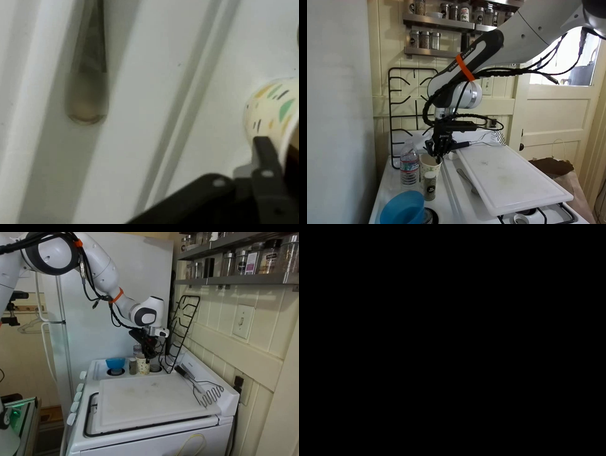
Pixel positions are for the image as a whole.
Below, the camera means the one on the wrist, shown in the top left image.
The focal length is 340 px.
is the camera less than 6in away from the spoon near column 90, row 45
No
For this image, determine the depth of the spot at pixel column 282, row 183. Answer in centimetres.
11.1cm.
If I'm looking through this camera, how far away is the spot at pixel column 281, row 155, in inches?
About 5.4in.
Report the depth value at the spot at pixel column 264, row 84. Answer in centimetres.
Roughly 23.7cm from the viewpoint.
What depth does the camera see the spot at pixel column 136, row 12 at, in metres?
About 0.214m from the camera.
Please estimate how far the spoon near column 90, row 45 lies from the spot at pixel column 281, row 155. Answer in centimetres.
roughly 13.3cm
